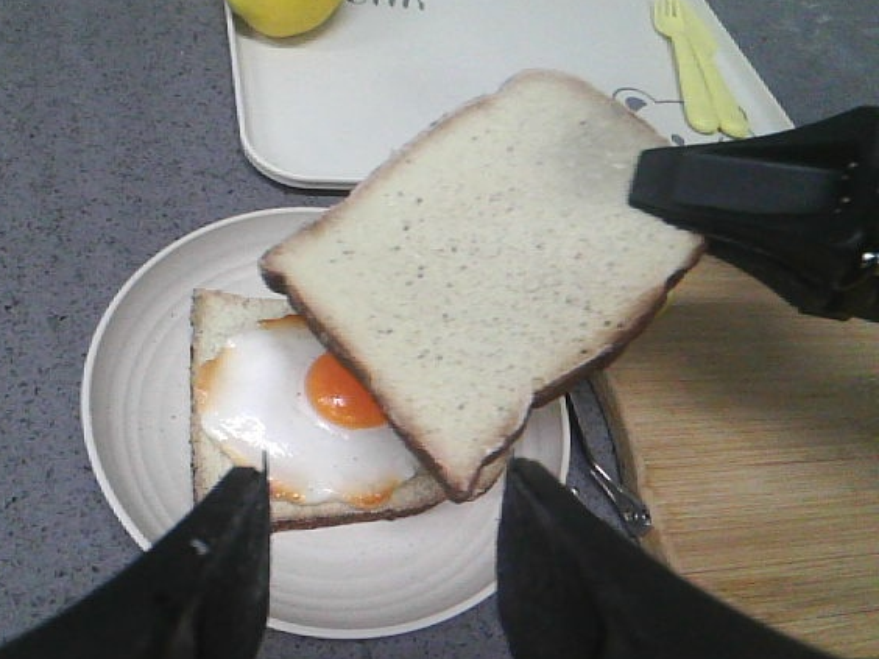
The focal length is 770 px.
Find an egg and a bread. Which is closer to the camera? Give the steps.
Egg: at (278, 399), depth: about 30.5 cm
Bread: at (485, 273), depth: about 26.6 cm
Depths: 26.6 < 30.5
Closer to the camera: bread
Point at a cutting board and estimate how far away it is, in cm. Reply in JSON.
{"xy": [742, 402], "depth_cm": 37.2}
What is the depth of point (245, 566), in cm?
9.6
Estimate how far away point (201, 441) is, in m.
0.295
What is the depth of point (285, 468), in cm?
29.1
